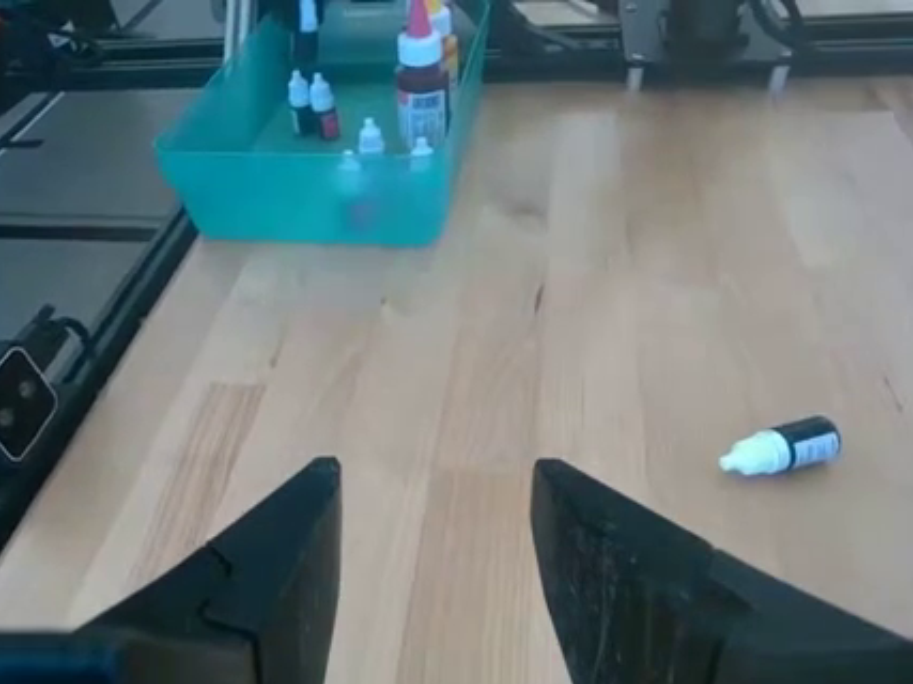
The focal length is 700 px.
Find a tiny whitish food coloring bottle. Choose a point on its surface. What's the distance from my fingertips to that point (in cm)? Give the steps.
Where the fingertips would meet: at (444, 499), depth ~ 10.9 cm
Tiny whitish food coloring bottle: at (800, 441), depth ~ 29.0 cm
Ahead = object depth - fingertip depth = 29.0 - 10.9 = 18.1 cm
Right of the fingertips ~ 16.8 cm
Down from the fingertips ~ 0.7 cm
Total distance = sqrt(ahead**2 + right**2 + down**2) = sqrt(18.1**2 + 16.8**2 + 0.7**2) = 24.7 cm
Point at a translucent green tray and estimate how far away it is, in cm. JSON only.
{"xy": [259, 180], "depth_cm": 42.3}
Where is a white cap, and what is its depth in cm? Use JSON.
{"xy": [757, 458], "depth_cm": 29.1}
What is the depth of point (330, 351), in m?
0.381
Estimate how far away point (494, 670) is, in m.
0.253
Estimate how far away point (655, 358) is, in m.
0.354
